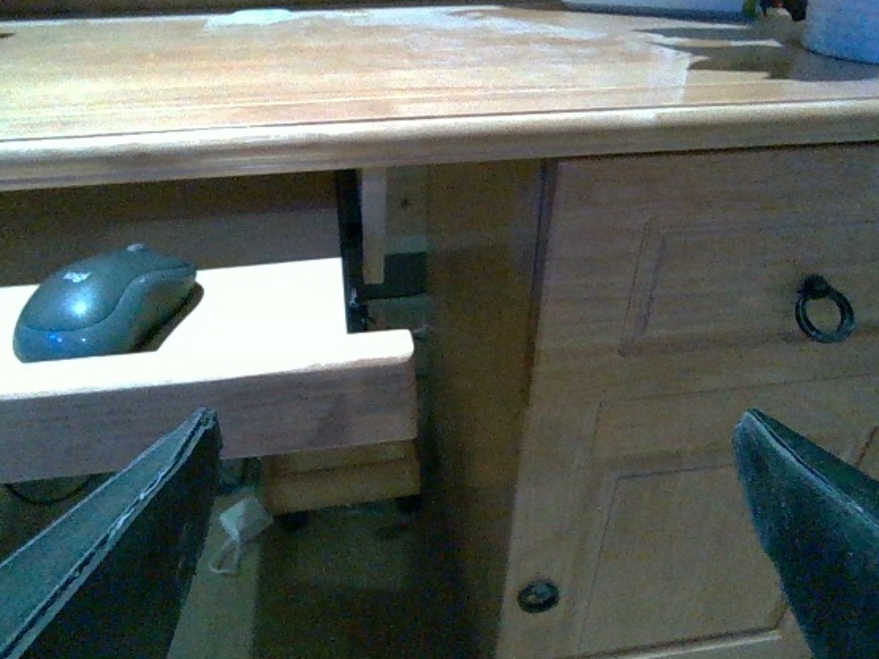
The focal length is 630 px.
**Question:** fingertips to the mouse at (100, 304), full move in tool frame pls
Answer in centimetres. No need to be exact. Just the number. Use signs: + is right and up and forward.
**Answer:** [-14, -7, 15]

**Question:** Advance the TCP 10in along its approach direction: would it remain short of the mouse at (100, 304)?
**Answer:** nope

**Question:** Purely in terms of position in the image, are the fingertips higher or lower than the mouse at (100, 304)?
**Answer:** lower

